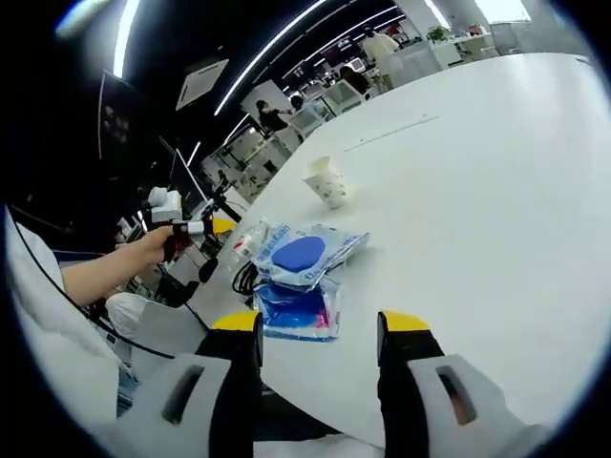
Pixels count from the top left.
I'm about to grab the paper cup. How wide is it? Use a full sentence. -> From the image, the width of the paper cup is estimated at 53 mm.
Let me know the length of the paper cup. Use a full sentence. -> The length of the paper cup is about 97 mm.
Estimate how far from the lens the paper cup is. Use a full sentence. -> The picture puts the paper cup at a depth of 329 mm.
